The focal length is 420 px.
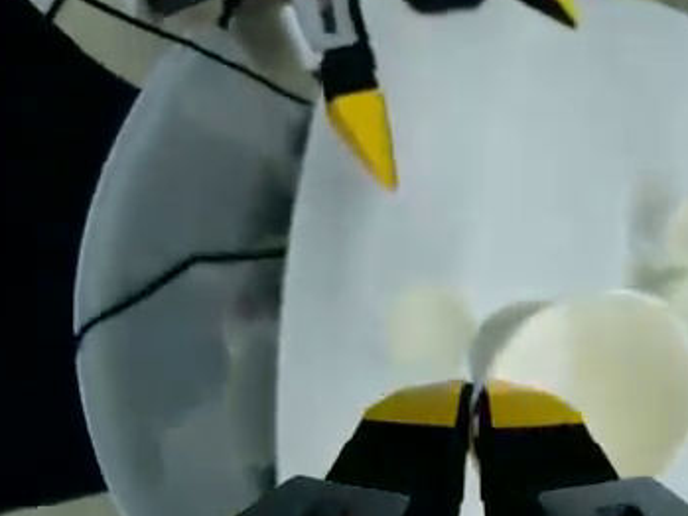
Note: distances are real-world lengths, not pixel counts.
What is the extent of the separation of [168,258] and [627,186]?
0.47 m

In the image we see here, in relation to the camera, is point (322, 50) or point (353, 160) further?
point (353, 160)

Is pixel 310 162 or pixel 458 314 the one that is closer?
pixel 458 314

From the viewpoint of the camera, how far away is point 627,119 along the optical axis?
0.39m

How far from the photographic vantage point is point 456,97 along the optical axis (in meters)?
0.41

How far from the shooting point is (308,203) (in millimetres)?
414

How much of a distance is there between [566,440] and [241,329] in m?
0.39

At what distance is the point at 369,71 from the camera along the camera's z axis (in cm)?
16.9

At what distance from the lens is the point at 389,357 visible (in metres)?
0.39

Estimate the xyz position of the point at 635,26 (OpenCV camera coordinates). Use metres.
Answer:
(0.387, -0.320, 0.405)

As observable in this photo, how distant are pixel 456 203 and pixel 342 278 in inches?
5.29

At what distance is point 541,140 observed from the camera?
0.40 m

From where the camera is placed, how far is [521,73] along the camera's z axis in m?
0.41

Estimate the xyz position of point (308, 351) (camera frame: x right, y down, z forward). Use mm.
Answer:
(-37, 89, 396)

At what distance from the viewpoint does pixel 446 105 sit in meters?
0.41

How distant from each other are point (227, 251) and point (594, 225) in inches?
14.76

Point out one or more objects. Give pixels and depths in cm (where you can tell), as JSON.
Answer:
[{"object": "counter", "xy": [606, 150], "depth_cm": 39.0}, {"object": "paper cup", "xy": [602, 379]}]

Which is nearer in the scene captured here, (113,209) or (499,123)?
(113,209)
